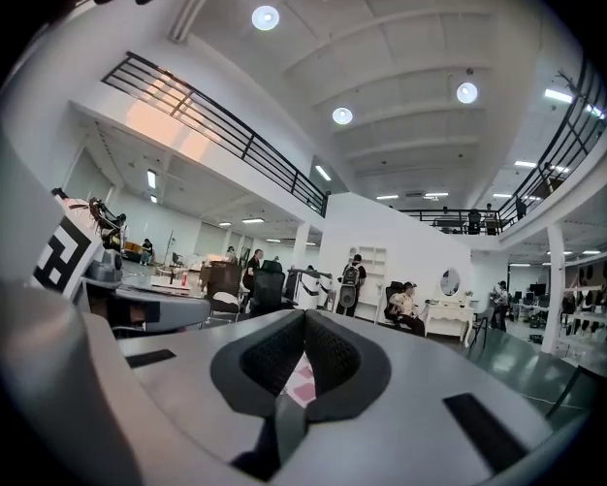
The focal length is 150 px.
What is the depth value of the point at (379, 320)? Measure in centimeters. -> Approximately 290.2 cm.
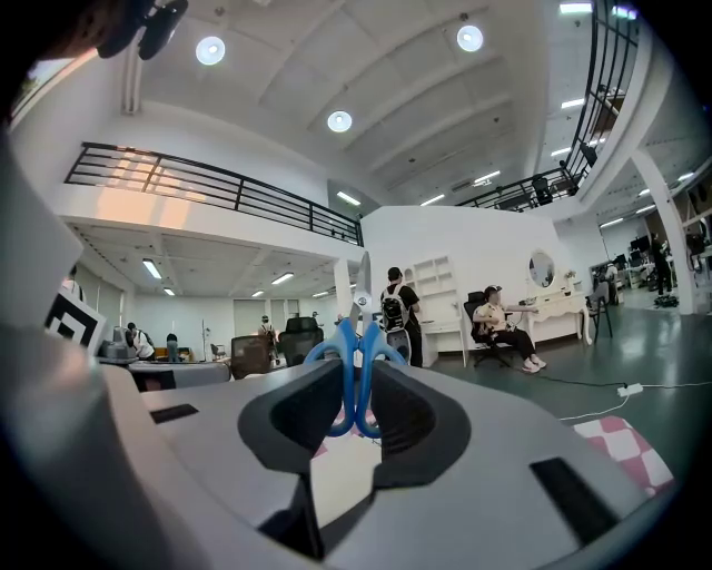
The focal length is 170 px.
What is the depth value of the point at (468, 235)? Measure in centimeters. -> Approximately 269.4 cm.
